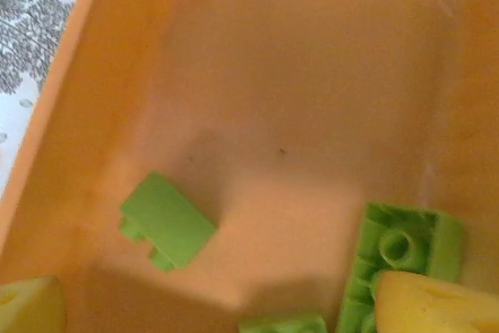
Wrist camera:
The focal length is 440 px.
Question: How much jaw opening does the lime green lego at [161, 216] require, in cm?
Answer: It's about 2.0 cm across.

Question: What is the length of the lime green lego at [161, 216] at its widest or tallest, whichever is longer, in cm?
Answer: close to 3.1 cm

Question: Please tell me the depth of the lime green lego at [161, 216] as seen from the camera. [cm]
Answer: Close to 15.7 cm.

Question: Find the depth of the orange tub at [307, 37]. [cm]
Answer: I'd estimate 20.6 cm.

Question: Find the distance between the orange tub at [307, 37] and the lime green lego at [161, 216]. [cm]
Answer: Somewhere around 10.8 cm.

